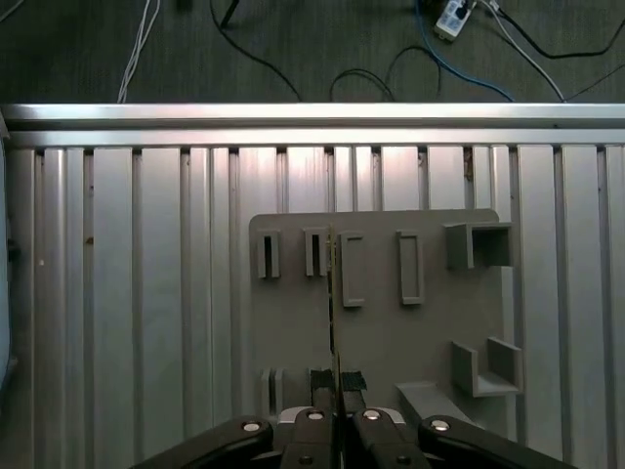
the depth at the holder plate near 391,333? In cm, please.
31.6 cm
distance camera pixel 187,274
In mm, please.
320 mm
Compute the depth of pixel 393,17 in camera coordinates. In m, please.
1.201 m
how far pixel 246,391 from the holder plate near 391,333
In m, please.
0.127 m
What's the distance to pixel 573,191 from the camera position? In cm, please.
33.4 cm
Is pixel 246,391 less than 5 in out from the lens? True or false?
False
